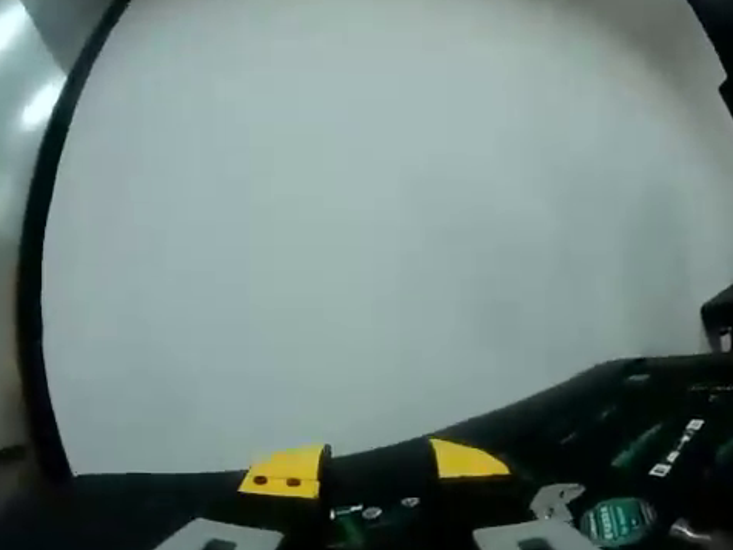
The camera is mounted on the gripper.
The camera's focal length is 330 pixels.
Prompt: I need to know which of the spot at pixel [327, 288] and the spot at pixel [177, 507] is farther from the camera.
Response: spot at pixel [327, 288]

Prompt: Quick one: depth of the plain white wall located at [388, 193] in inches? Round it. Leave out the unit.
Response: 23

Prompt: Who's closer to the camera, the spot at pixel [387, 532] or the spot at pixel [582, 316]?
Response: spot at pixel [387, 532]

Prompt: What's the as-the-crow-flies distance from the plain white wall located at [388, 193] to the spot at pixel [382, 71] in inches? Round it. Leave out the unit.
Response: 13

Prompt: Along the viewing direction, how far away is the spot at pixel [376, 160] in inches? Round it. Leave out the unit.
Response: 23

